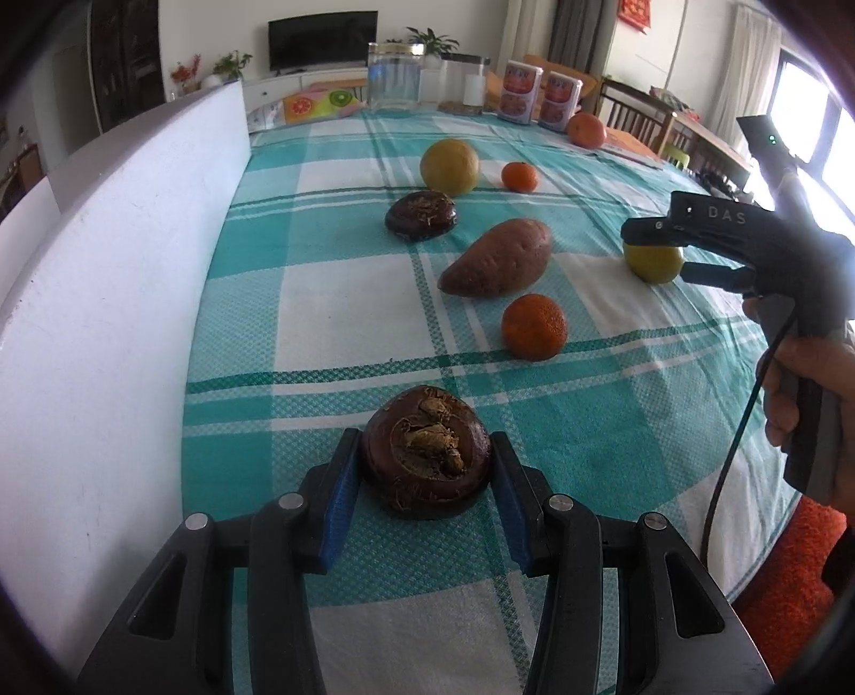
<question>In a re-render with exponential distance fog, which would show stronger contrast, the sweet potato or the dark brown round fruit seen at [426, 445]?
1) the dark brown round fruit 2) the sweet potato</question>
<answer>1</answer>
<question>When painting this scene from back to front, would the dark brown round fruit seen at [426, 445] be painted before the sweet potato?
1) no 2) yes</question>
<answer>1</answer>
